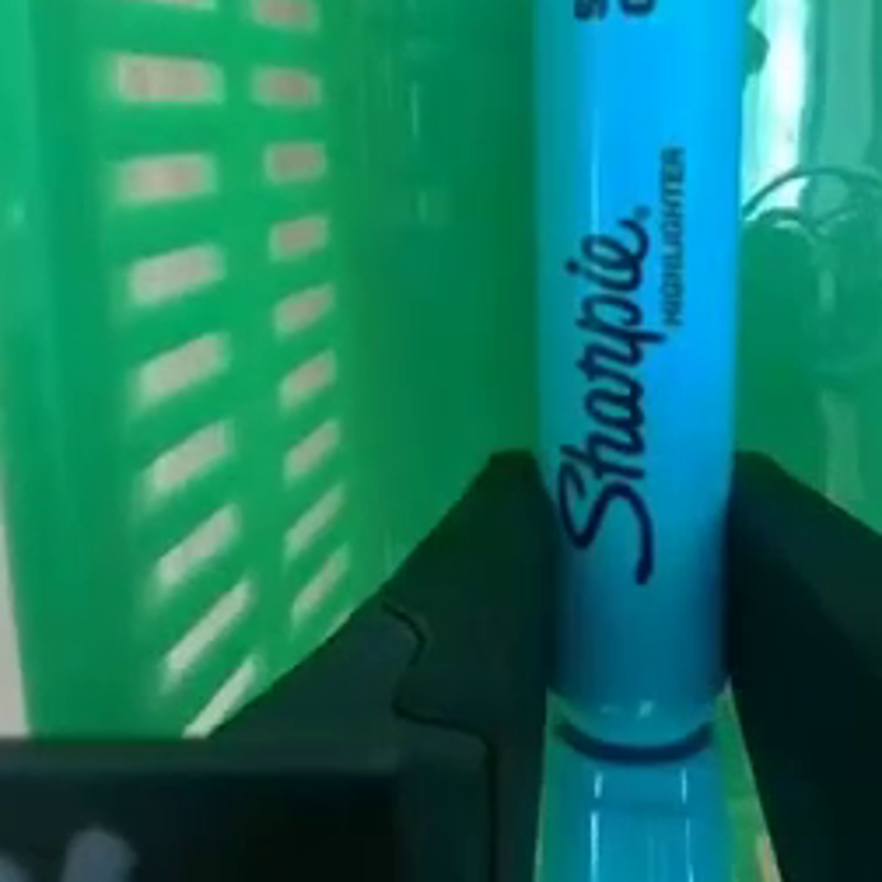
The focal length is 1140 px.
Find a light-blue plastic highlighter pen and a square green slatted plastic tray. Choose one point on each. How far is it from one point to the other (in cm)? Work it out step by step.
Light-blue plastic highlighter pen: at (645, 218), depth ≈ 8.9 cm
Square green slatted plastic tray: at (274, 187), depth ≈ 12.3 cm
Difference in the image plane ≈ 3.7 cm
Depth difference = 12.3 − 8.9 = 3.4 cm
Total distance = √(difference in the image plane² + depth difference²) = √(3.7² + 3.4²) = 5.0 cm
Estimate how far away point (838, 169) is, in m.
0.12
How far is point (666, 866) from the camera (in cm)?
9.4
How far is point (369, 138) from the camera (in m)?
0.12
